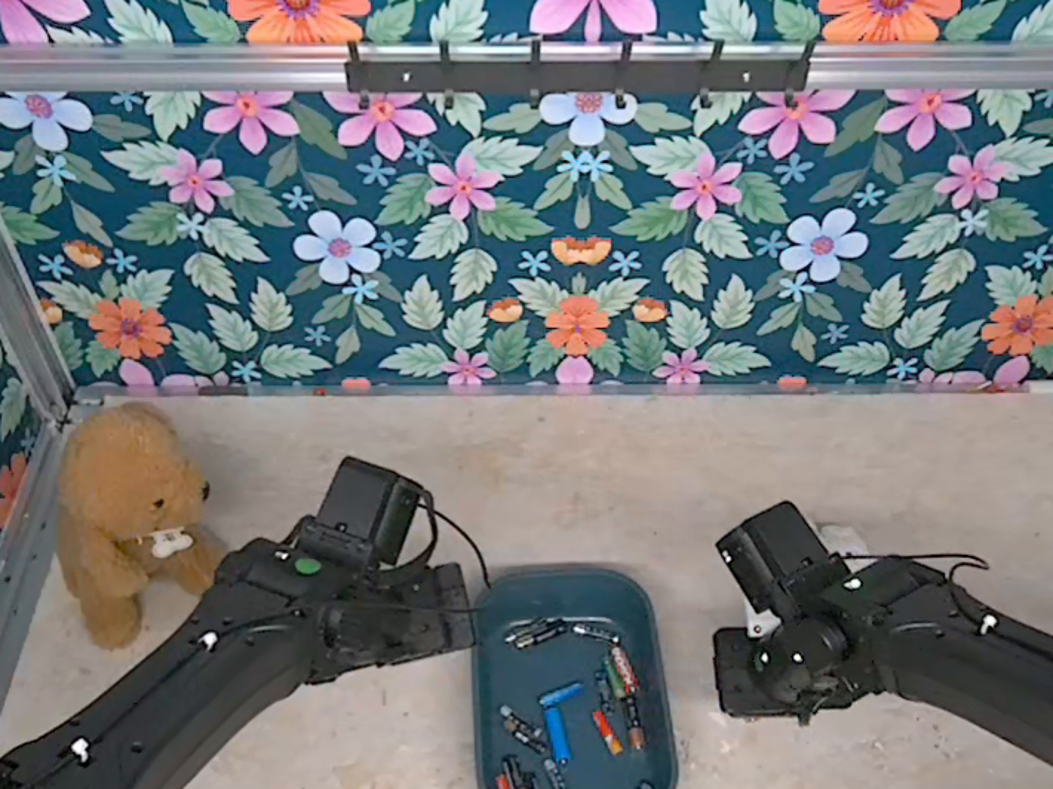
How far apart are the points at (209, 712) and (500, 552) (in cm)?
47.0
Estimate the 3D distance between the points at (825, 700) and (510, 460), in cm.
45.7
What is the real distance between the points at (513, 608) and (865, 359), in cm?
51.4
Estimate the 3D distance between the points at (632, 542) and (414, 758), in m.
0.312
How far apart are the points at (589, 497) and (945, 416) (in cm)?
42.1
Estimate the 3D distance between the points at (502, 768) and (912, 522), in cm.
50.2
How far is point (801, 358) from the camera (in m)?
1.238
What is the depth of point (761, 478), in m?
1.170
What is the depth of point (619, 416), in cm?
122.0
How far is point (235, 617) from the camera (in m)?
0.590
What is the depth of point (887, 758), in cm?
95.1
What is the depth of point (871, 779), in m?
0.941
